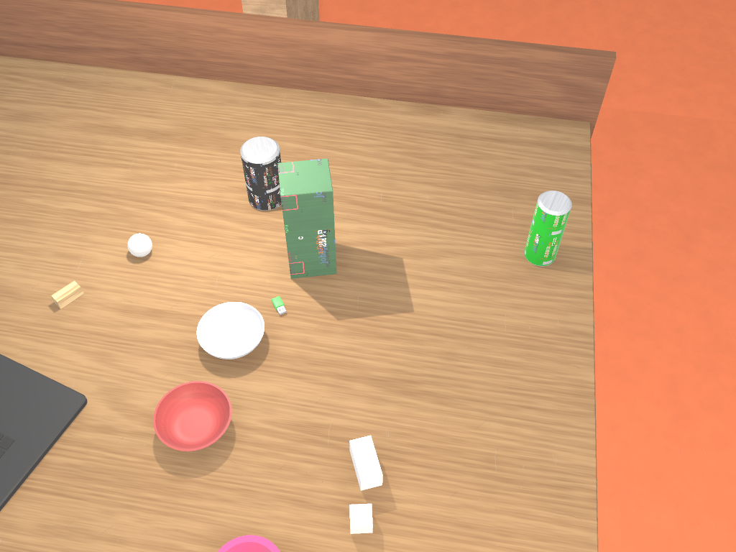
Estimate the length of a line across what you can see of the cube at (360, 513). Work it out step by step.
Real size ≈ 3.6 cm
Edges: (360, 503), (361, 532)
Size in the image = √((361 - 360)² + (532 - 503)²) = 29 px
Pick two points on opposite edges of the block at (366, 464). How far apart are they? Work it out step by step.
Real size ≈ 6.7 cm
Edges: (359, 438), (372, 487)
Size in the image = √((372 - 359)² + (487 - 438)²) = 51 px
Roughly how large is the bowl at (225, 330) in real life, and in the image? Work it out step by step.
Real size ≈ 10.2 cm
Edges: (197, 330), (264, 330)
Size in the image = 264 - 197 = 67 px
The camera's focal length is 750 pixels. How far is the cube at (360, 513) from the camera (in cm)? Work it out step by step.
Distance from the camera = focal length · real size / size in the image = 750 · 3.6 / 29 = 93.1 cm
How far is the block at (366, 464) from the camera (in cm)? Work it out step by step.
Distance from the camera = focal length · real size / size in the image = 750 · 6.7 / 51 = 98.5 cm
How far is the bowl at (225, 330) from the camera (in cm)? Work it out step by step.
Distance from the camera = focal length · real size / size in the image = 750 · 10.2 / 67 = 114.2 cm
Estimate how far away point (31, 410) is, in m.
1.08
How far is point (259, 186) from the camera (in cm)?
129.1
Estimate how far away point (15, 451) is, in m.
1.04
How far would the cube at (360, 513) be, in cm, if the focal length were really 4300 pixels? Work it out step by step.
Distance from the camera = focal length · real size / size in the image = 4300 · 3.6 / 29 = 533.8 cm
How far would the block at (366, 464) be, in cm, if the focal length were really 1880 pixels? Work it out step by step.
Distance from the camera = focal length · real size / size in the image = 1880 · 6.7 / 51 = 247.0 cm
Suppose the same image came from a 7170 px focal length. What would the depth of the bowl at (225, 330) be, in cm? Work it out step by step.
Distance from the camera = focal length · real size / size in the image = 7170 · 10.2 / 67 = 1091.6 cm
